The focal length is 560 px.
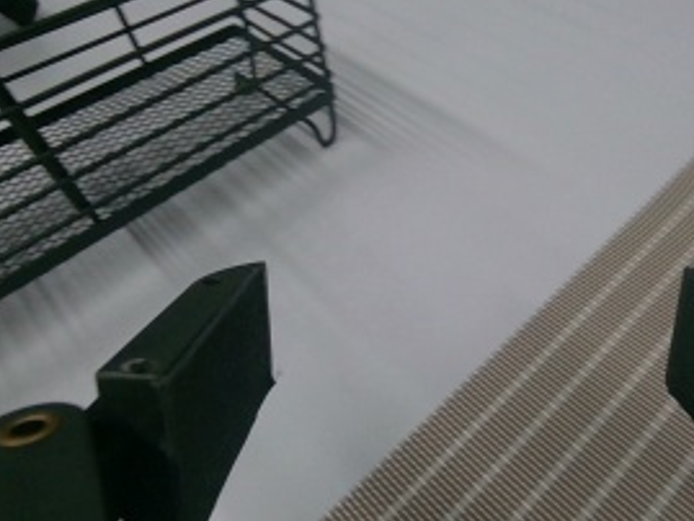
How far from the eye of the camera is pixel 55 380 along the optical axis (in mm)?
204

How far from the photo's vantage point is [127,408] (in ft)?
0.214

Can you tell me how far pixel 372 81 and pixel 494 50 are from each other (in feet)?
0.217

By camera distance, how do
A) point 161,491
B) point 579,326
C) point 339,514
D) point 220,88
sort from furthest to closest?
point 220,88 → point 579,326 → point 339,514 → point 161,491

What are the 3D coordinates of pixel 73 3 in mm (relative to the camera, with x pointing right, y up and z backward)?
(-173, 165, -379)

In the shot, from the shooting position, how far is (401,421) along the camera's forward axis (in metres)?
0.171

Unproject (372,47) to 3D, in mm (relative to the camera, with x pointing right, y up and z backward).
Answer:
(15, 114, -299)

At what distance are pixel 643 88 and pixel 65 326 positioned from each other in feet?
0.869

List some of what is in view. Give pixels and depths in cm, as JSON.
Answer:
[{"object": "basket", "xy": [63, 112], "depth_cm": 28.9}]

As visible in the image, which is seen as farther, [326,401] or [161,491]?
[326,401]

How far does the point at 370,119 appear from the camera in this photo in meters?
0.263

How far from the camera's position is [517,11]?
0.303 m

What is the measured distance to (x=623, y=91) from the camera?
0.818 feet

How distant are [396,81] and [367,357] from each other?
15.3 centimetres

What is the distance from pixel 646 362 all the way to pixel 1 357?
221mm

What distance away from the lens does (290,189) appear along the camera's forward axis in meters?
0.243

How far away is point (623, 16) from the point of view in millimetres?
287

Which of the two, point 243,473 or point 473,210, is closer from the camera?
point 243,473
